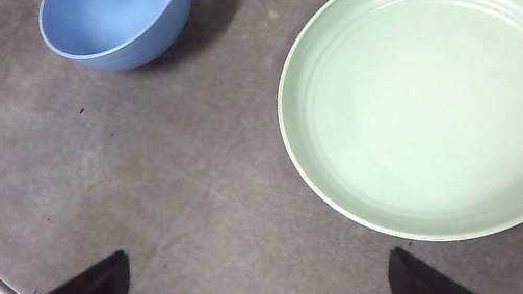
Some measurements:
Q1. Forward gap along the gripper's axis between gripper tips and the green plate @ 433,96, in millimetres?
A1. ~211 mm.

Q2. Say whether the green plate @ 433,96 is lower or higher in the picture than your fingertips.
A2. Higher.

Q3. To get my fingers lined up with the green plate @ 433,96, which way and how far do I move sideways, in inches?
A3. 4.7 in right.

